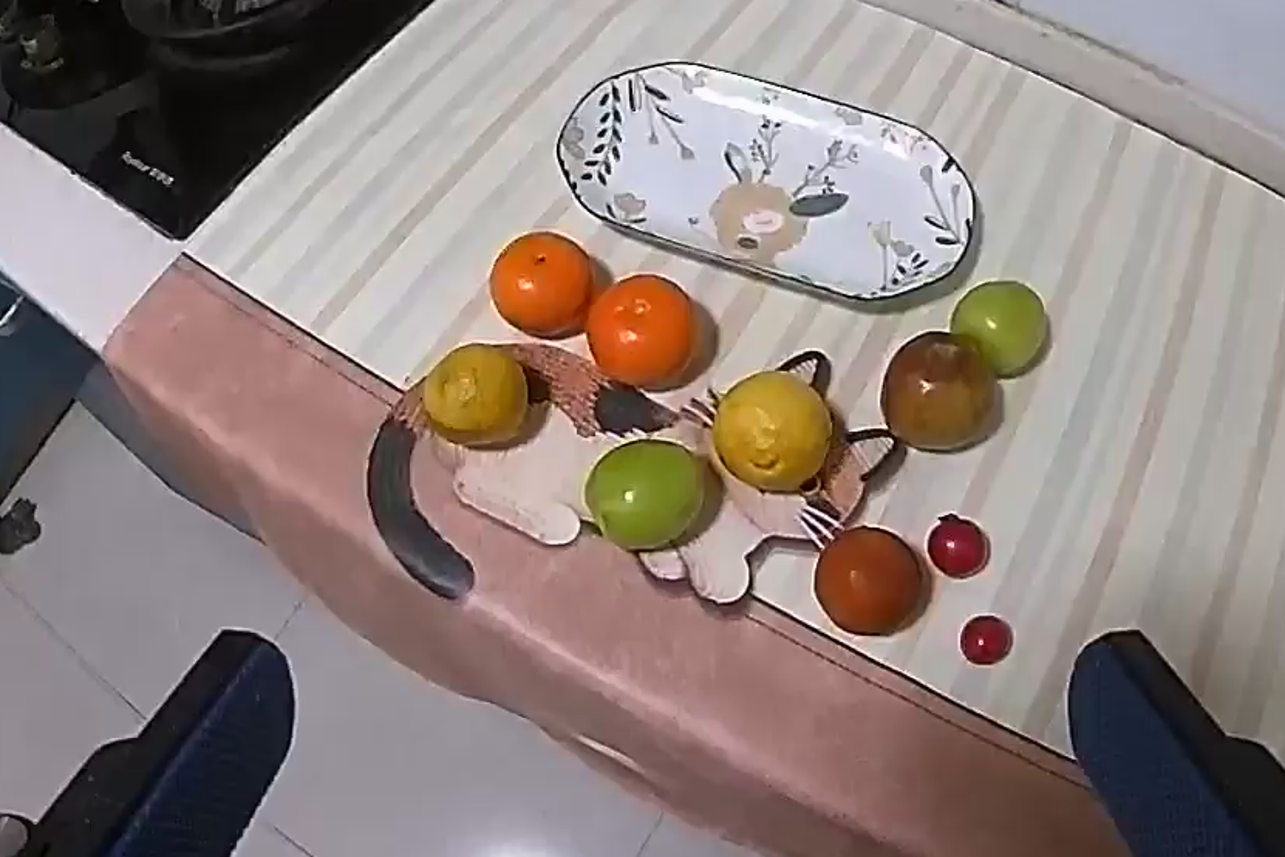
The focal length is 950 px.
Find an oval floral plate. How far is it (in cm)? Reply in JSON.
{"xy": [760, 177], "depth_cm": 62.7}
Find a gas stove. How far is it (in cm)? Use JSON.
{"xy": [20, 31], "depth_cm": 69.8}
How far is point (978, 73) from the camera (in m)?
0.693
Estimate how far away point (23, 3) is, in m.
0.777
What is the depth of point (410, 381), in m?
0.558
